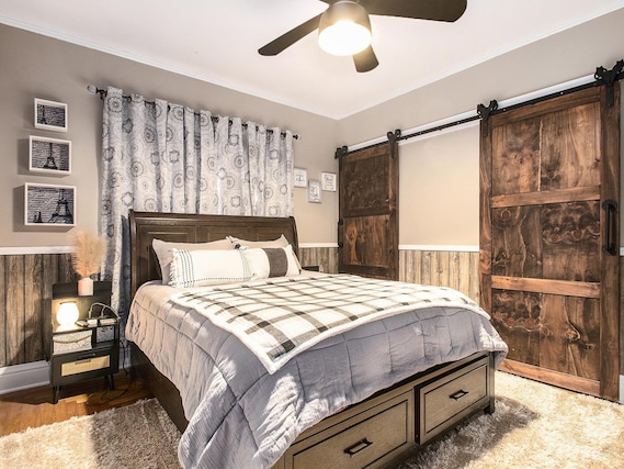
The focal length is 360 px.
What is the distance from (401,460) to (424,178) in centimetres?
268

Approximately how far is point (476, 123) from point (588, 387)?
2.23 meters

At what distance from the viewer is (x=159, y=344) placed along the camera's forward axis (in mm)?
1998

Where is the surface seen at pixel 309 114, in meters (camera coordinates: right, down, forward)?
(-0.02, -1.46, 4.36)

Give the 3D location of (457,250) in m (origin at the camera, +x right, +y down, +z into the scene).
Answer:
(1.37, 0.15, 3.31)

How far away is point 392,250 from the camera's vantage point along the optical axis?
3914 millimetres

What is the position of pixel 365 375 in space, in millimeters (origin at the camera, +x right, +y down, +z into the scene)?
(220, 572, 1449)

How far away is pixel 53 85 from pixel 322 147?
107 inches

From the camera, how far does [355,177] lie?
4.38m

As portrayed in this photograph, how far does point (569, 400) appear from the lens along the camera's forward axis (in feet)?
7.78

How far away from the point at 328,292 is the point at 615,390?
2.05 meters

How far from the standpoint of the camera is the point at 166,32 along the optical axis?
282 cm

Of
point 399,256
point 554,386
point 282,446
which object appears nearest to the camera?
point 282,446

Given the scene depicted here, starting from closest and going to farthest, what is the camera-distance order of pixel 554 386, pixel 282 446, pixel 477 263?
pixel 282 446 < pixel 554 386 < pixel 477 263

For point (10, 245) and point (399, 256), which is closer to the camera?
point (10, 245)

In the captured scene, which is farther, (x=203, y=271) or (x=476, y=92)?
(x=476, y=92)

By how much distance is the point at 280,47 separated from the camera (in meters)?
2.29

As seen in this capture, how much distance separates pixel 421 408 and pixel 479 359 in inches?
23.5

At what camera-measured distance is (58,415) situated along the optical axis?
2231mm

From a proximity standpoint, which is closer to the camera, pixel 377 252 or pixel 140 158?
pixel 140 158

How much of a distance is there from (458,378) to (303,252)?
8.45ft

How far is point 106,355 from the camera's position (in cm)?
255

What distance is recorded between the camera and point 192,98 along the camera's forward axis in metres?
3.47
